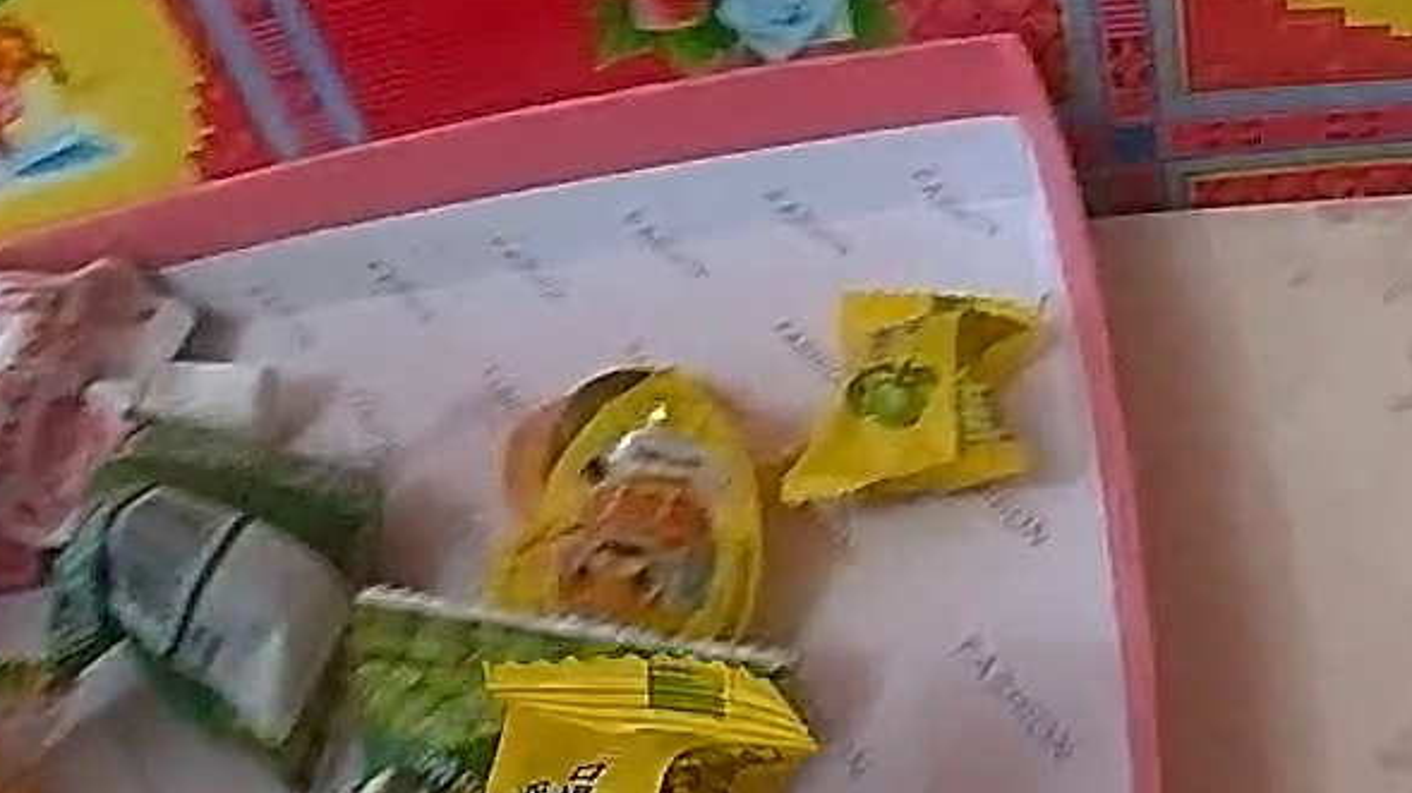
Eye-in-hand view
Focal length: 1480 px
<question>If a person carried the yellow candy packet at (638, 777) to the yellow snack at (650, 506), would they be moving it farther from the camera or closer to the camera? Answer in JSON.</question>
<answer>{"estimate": "farther"}</answer>
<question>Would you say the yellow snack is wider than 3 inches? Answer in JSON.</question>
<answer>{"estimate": false}</answer>
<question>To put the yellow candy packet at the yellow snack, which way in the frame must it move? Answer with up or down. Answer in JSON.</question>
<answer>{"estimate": "up"}</answer>
